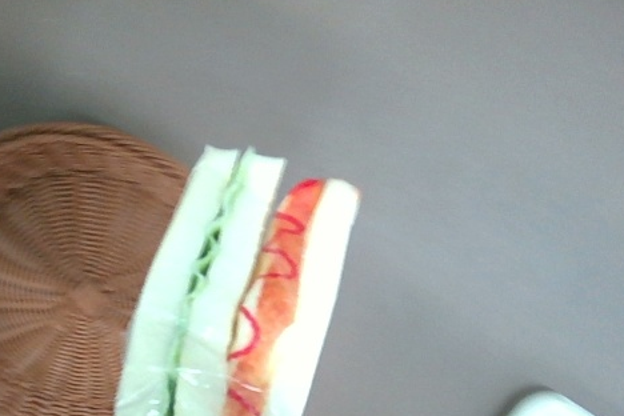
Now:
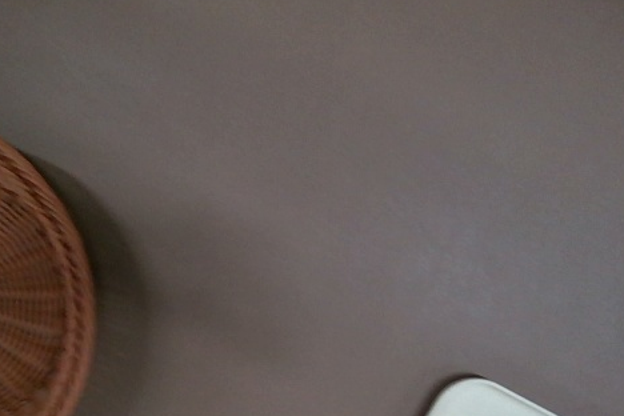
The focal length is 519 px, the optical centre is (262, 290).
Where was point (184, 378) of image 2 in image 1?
hidden
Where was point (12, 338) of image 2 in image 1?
hidden
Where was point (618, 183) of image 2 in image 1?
out of view
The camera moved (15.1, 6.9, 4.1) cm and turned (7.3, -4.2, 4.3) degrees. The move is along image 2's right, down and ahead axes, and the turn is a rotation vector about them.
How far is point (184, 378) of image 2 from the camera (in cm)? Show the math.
Match in image 1: hidden, so can't triangulate
Estimated depth ≈ 43.0 cm
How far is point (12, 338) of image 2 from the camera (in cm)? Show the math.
Match in image 1: hidden, so can't triangulate
Estimated depth ≈ 42.3 cm
